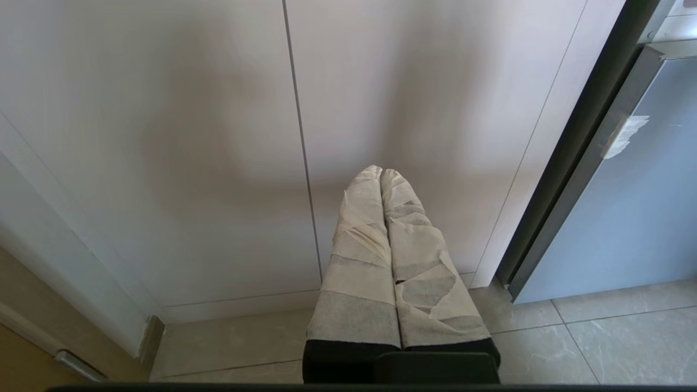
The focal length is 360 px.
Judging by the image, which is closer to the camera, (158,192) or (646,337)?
(158,192)

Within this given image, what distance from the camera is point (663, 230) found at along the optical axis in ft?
2.844

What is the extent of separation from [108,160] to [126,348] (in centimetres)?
47.7

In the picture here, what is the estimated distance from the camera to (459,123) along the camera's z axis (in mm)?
648

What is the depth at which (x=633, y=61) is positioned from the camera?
586 millimetres

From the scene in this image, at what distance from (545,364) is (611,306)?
0.311m

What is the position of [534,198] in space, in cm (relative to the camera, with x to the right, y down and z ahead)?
(46.2, 0.5, 86.6)

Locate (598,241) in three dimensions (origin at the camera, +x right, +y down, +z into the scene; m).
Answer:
(0.615, 0.108, 0.857)

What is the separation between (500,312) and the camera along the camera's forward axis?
1.053 meters

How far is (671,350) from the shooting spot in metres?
0.984

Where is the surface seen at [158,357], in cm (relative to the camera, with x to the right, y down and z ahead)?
(-48.4, 42.1, 93.6)

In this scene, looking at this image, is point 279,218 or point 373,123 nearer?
point 373,123

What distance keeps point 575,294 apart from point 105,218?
3.980ft

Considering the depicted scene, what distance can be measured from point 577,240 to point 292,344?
2.515ft

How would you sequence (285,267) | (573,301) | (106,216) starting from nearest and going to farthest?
1. (106,216)
2. (285,267)
3. (573,301)

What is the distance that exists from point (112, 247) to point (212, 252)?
0.616ft

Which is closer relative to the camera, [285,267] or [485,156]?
[485,156]

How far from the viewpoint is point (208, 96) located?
538 mm

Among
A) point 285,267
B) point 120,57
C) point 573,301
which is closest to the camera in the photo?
point 120,57

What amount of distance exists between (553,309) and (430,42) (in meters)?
0.921

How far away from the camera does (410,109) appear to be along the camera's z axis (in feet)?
1.998

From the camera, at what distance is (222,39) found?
48.4 centimetres

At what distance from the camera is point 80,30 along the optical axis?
1.479 ft
